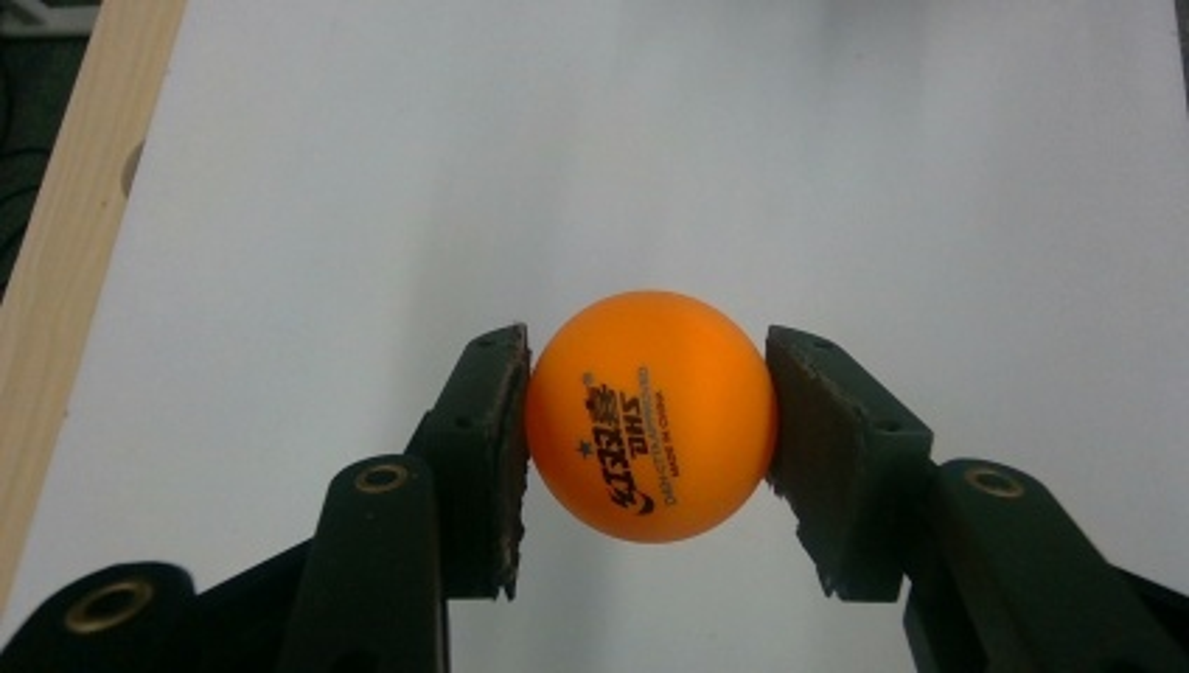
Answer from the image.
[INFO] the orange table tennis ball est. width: 3.4 cm
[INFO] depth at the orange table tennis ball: 7.4 cm
